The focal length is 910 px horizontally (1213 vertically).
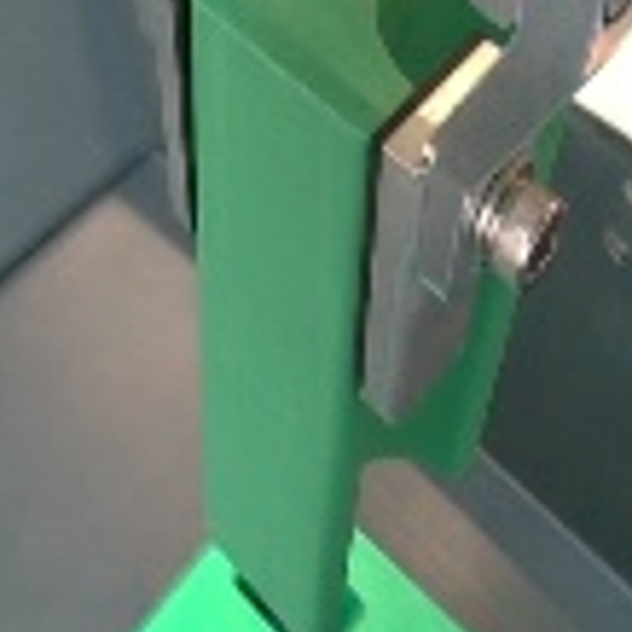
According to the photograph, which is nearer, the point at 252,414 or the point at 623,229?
the point at 252,414

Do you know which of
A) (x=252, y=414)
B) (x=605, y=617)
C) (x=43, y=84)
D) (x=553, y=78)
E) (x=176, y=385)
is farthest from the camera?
(x=43, y=84)

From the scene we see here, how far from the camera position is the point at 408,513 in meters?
0.486

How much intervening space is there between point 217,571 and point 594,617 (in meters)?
0.196

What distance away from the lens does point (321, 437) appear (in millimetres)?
144

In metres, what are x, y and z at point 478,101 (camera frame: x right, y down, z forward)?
(0.019, -0.018, 0.109)

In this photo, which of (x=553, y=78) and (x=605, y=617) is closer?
(x=553, y=78)

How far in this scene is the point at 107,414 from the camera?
0.510m

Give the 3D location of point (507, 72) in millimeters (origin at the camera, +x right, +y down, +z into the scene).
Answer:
(22, -20, 108)

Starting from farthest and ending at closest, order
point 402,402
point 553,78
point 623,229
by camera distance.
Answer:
point 623,229 → point 402,402 → point 553,78

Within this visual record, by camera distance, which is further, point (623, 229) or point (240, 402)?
point (623, 229)

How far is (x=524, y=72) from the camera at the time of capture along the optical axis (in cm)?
10.7

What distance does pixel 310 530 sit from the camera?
0.159 meters

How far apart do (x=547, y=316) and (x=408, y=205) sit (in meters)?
0.343

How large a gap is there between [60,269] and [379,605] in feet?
0.907

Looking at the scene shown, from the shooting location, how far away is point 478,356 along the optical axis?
0.170 meters

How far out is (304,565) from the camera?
0.540 feet

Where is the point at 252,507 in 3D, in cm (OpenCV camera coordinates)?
(-1.2, 2.8, 17.1)

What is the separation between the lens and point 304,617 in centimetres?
17.2

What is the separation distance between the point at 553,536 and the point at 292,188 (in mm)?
393

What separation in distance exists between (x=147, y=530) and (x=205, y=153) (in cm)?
36.0

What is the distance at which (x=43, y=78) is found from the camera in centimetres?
58.3

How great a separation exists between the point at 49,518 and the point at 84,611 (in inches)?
1.89
